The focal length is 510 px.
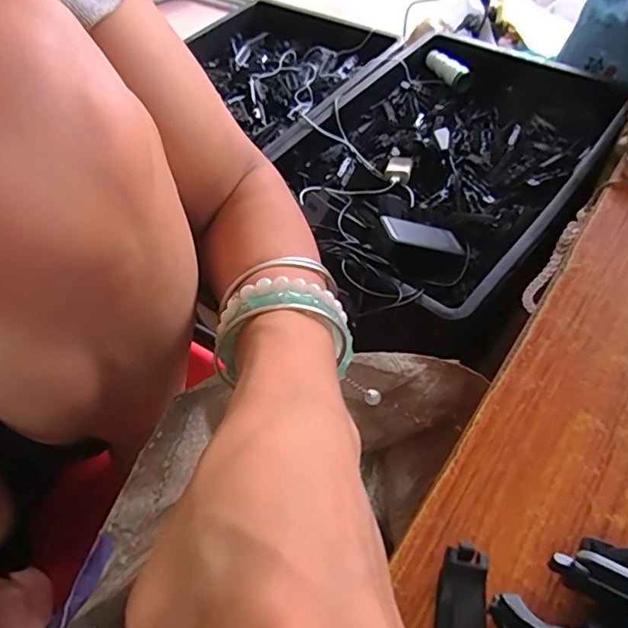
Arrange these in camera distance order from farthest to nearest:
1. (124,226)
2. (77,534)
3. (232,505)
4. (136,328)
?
(77,534) → (136,328) → (124,226) → (232,505)

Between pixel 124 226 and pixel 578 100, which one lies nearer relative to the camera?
pixel 124 226

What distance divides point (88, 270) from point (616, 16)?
1059 mm

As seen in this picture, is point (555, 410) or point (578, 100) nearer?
point (555, 410)

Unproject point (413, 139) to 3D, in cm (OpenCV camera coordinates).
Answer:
(16.6, -29.3, 85.9)

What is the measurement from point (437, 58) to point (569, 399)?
0.928m

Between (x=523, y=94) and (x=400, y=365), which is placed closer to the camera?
(x=400, y=365)

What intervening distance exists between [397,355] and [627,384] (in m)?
0.115

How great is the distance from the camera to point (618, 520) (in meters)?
0.217

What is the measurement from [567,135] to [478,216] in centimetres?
24.7

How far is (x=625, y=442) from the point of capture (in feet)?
0.767

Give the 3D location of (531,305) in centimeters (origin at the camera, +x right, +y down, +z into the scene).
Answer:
(18.1, -0.8, 43.2)

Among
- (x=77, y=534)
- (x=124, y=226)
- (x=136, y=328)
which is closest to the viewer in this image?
(x=124, y=226)

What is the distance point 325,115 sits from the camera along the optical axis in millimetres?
879

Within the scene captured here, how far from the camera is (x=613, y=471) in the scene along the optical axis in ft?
0.744

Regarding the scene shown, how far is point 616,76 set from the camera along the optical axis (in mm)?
919

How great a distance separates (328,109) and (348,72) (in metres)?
0.206

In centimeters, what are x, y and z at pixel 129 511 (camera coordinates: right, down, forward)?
(-8.2, 8.7, 22.8)

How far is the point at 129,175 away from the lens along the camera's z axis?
0.155 m

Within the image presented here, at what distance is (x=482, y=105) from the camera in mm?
956

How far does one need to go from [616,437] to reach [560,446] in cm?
2.6

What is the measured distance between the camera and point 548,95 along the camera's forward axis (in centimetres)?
90.8

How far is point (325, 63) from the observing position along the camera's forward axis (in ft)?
3.420
